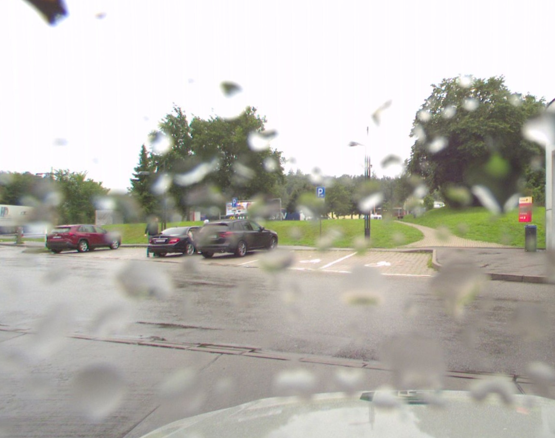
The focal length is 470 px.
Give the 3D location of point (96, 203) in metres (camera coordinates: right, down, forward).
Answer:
(-28.85, -2.65, 88.66)

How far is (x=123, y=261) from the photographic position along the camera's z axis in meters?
21.9

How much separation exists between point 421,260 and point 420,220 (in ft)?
80.3

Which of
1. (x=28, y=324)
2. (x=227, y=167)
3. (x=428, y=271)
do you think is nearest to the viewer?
(x=28, y=324)

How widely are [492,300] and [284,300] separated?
383 cm

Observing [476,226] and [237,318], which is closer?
[237,318]

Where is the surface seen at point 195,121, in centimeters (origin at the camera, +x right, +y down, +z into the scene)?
(-789, -994, 5194)

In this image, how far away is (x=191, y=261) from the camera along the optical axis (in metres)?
20.6

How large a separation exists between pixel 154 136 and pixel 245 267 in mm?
45963

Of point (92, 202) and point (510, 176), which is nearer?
point (510, 176)

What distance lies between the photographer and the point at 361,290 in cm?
966

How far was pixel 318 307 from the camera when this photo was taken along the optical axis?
26.7ft

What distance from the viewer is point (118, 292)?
11265mm

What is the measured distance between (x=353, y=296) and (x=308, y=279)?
333cm

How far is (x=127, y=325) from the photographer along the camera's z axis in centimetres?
764

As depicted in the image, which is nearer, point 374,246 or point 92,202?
point 374,246

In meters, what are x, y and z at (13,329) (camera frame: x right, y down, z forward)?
(-3.55, 1.53, 7.75)

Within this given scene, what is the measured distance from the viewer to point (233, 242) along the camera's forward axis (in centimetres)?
2105

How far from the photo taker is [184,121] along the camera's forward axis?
58.8 meters

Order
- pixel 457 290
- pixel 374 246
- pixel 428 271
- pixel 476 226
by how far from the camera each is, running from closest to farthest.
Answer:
pixel 457 290 < pixel 428 271 < pixel 374 246 < pixel 476 226

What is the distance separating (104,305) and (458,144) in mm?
41267

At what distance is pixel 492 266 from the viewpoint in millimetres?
11815

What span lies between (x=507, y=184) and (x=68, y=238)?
31830mm
